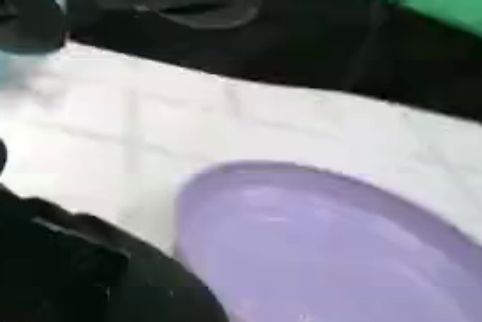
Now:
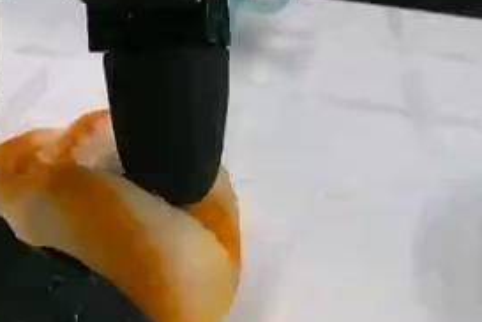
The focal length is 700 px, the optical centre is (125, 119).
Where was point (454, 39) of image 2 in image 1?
[170, 86]
